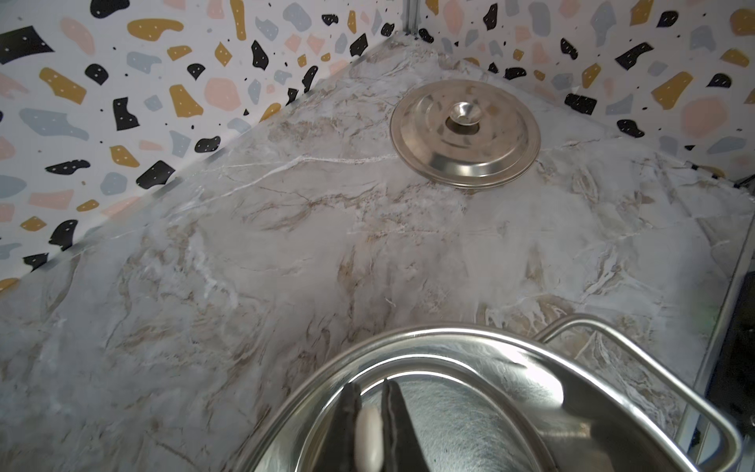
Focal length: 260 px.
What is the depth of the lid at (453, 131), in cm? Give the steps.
True span ≈ 26.1 cm
Edge pixels: (390, 123), (540, 144)
Span in pixels = √((540 - 390)² + (144 - 123)²) = 151 px
Distance = focal length · true span / span in pixels = 260 · 26.1 / 151 = 44.9 cm
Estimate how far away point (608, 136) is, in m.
0.46
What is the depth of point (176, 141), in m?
0.44
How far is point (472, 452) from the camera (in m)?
0.27
